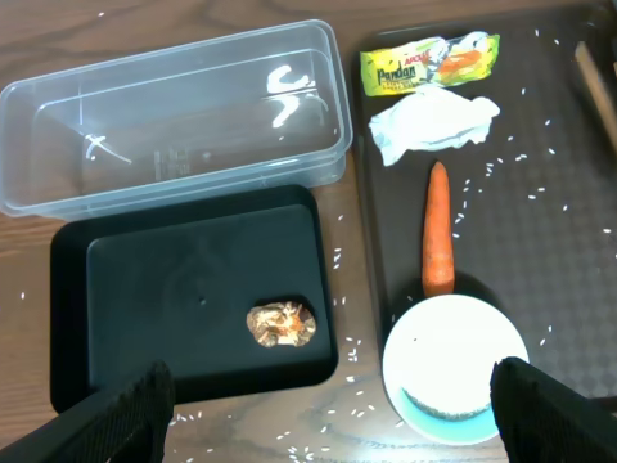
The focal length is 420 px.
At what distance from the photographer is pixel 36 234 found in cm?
48.0

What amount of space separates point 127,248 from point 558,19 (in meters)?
0.53

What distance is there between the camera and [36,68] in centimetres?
53.1

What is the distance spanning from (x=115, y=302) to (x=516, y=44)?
510 mm

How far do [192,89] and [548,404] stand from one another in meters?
0.44

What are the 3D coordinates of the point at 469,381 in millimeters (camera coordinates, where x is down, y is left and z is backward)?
(136, -147, -369)

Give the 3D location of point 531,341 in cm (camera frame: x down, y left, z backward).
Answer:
(10.3, -20.8, -37.5)

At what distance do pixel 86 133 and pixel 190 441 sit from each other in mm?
351

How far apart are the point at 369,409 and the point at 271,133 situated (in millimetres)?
300

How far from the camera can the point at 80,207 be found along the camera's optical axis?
0.38 meters

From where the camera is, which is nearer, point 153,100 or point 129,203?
point 129,203

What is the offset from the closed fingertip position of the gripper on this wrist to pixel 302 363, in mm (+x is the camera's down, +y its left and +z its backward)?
(93, 10, -309)

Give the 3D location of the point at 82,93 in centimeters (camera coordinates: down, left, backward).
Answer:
(-13.8, 22.4, -42.7)

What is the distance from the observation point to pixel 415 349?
1.249ft

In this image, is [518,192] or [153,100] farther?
[153,100]

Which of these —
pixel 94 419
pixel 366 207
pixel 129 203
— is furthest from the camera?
pixel 366 207

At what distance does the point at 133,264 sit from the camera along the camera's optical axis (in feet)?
1.48

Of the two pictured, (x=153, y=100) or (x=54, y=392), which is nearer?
(x=54, y=392)

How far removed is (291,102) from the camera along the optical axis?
0.46 meters

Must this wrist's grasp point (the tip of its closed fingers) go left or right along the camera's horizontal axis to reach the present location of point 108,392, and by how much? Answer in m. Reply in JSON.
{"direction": "left", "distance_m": 0.040}

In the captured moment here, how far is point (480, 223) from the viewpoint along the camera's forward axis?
1.328ft

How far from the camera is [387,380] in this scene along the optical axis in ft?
1.15

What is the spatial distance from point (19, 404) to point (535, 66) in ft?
2.11

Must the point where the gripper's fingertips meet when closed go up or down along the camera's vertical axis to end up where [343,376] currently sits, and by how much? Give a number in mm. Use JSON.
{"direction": "down", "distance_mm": 104}

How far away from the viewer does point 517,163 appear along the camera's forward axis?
41.1 centimetres

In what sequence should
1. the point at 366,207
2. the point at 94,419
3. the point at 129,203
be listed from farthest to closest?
the point at 366,207 > the point at 129,203 > the point at 94,419

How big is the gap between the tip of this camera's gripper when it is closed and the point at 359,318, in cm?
31.8
